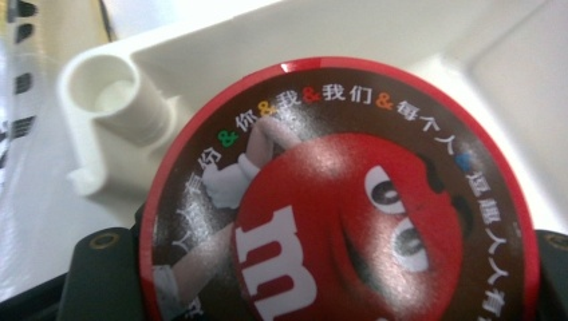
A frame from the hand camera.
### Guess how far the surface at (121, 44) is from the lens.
Approx. 75 mm

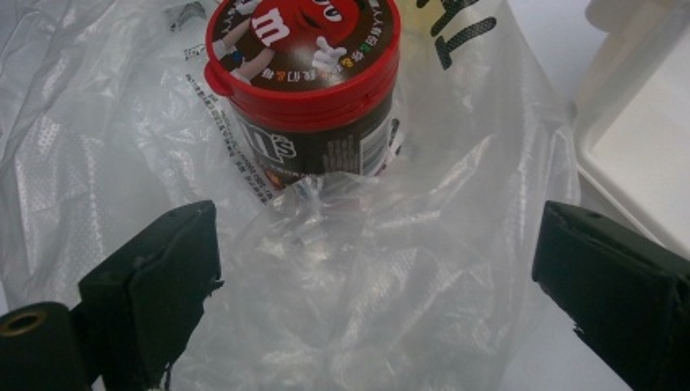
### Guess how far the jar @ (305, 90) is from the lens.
Approx. 103 mm

